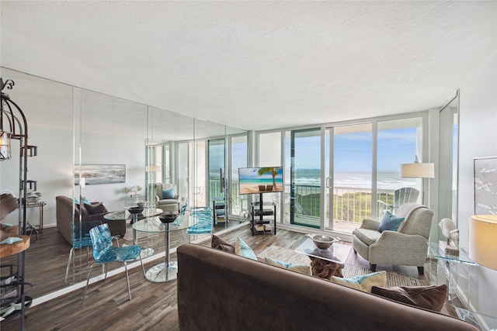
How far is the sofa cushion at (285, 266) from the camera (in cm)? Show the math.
Endpoints: (264, 259), (311, 271)
True size ≈ 35.0 cm
Apparent size = √((311 − 264)² + (271 − 259)²) = 49 px
Focal length ≈ 200 px
Distance = focal length × true size / apparent size = 200 × 35.0 / 49 = 142.9 cm
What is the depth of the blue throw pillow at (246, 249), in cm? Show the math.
Endpoints: (236, 239), (257, 260)
True size ≈ 26.1 cm
Apparent size = √((257 − 236)² + (260 − 239)²) = 30 px
Distance = focal length × true size / apparent size = 200 × 26.1 / 30 = 174.0 cm
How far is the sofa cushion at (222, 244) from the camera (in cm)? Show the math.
Endpoints: (211, 241), (234, 247)
True size ≈ 22.0 cm
Apparent size = √((234 − 211)² + (247 − 241)²) = 24 px
Distance = focal length × true size / apparent size = 200 × 22.0 / 24 = 183.3 cm
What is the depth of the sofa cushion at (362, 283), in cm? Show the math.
Endpoints: (331, 281), (386, 275)
True size ≈ 34.9 cm
Apparent size = √((386 − 331)² + (281 − 275)²) = 55 px
Distance = focal length × true size / apparent size = 200 × 34.9 / 55 = 126.9 cm
